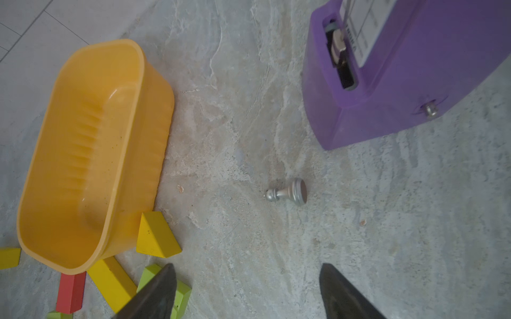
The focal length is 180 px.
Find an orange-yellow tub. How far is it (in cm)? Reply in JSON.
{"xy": [93, 177], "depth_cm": 28.4}
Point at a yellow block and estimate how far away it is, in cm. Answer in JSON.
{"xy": [157, 243], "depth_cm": 19.4}
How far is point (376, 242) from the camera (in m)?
0.155
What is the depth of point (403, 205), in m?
0.154
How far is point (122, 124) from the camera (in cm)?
28.4
